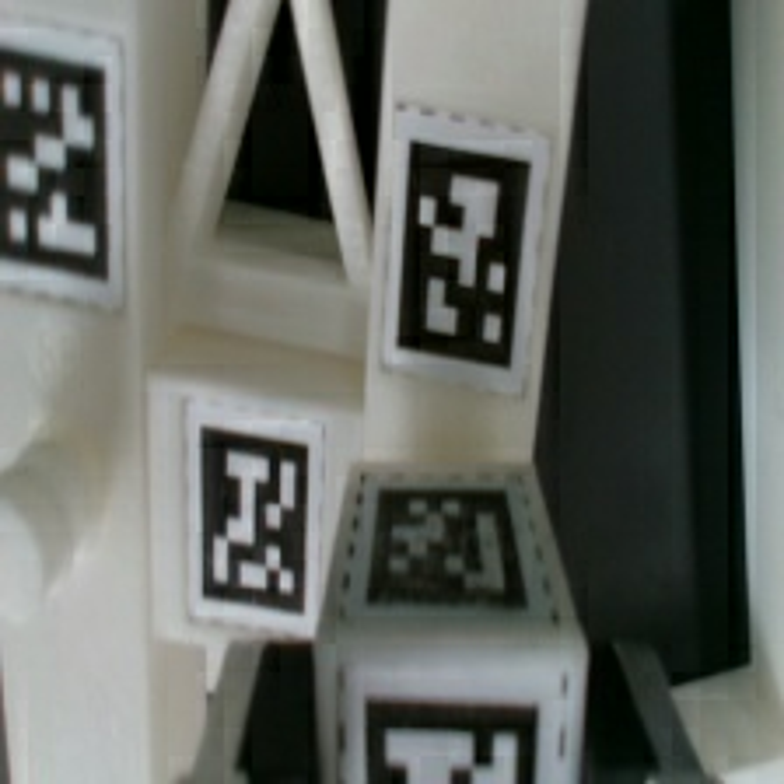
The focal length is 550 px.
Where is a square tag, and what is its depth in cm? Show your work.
Location: (470, 194)
Opposite edges: (393, 244), (533, 259)
Size in the image = sqrt((533 - 393)**2 + (259 - 244)**2) = 141 px
Physical size ~ 2.4 cm
Depth = focal length * physical size / size in the image = 550 * 2.4 / 141 = 9.4 cm
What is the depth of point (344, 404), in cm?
10.4
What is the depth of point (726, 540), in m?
0.205
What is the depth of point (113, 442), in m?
0.106
